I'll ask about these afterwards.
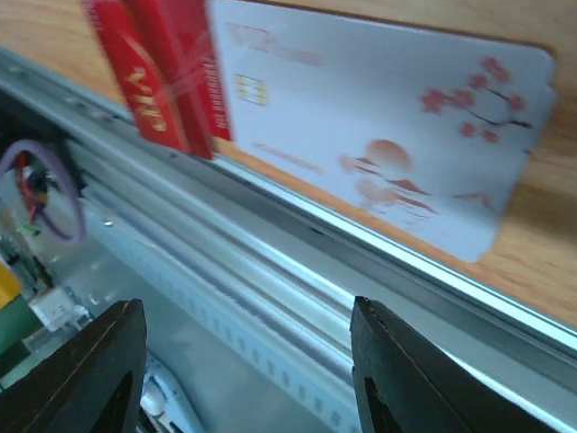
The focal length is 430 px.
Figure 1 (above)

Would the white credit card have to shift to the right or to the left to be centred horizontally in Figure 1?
Left.
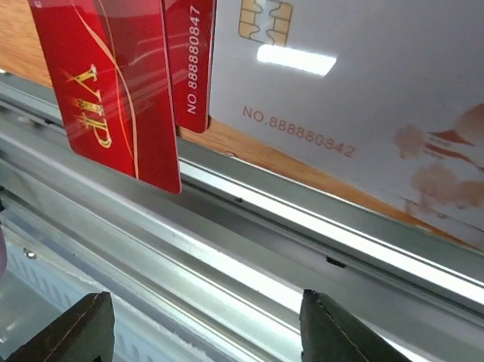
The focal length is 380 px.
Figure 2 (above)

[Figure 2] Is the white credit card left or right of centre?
Right.
